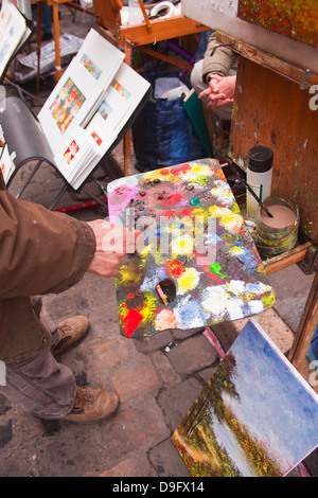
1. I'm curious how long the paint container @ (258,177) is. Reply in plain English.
I'd guess 0.18 metres.
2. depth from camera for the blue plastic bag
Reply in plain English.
The depth is 2.42 metres.
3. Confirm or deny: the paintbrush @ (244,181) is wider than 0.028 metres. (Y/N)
N
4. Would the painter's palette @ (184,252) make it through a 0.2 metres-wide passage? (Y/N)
N
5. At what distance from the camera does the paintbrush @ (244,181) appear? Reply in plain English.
1.47 metres, roughly.
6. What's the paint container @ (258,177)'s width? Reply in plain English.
0.06 metres wide.
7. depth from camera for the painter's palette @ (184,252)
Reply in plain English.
Looks like 1.37 metres.
